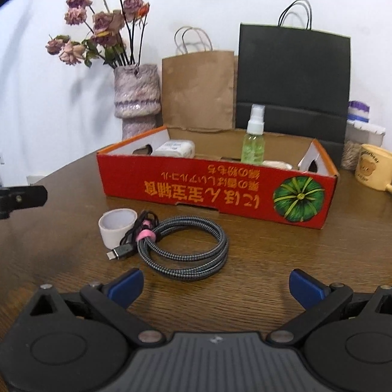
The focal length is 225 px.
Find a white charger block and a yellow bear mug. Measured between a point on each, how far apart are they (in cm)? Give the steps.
White charger block: at (174, 149), depth ~ 39.5 cm
Yellow bear mug: at (376, 171), depth ~ 36.3 cm
Offset in the image plane ~ 40.2 cm
Depth offset = 39.5 - 36.3 = 3.2 cm
Total distance = sqrt(offset in the image plane**2 + depth offset**2) = sqrt(40.2**2 + 3.2**2) = 40.3 cm
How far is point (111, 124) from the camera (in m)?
0.666
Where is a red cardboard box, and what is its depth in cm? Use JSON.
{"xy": [216, 192], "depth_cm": 26.8}
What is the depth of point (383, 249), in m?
0.219
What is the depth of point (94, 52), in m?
0.411
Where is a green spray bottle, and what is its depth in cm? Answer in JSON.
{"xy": [253, 145], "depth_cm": 29.6}
